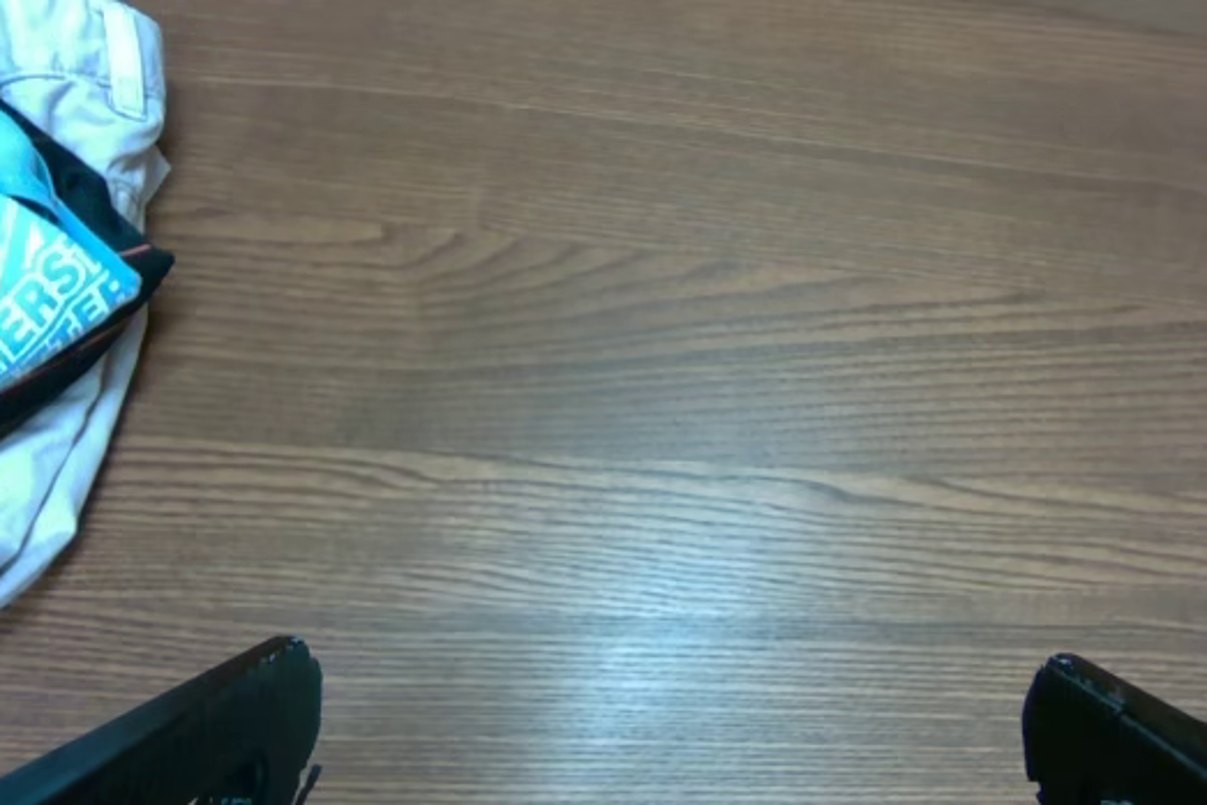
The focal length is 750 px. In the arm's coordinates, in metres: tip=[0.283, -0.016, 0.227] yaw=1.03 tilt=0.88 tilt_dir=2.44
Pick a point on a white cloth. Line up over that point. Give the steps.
White cloth: at (63, 54)
Where the gripper would land: (563, 722)
Offset right in the picture ~ -0.229 m
Offset up in the picture ~ 0.253 m
Picture right, in the arm's axes = (cos(yaw), sin(yaw)) = (cos(1.03), sin(1.03)) = (0.515, 0.857)
Picture up, in the arm's axes = (-sin(yaw), cos(yaw)) = (-0.857, 0.515)
Move = offset right * picture right + offset up * picture up = -0.229 * (0.515, 0.857) + 0.253 * (-0.857, 0.515) = (-0.335, -0.066) m
Goal = tip + move = (0.283, -0.016) + (-0.335, -0.066) = (-0.052, -0.082) m
Distance to move = sqrt((-0.335)**2 + (-0.066)**2) = 0.341 m
Already lined up (within 0.02 m)? 0.341 >= 0.02, so no
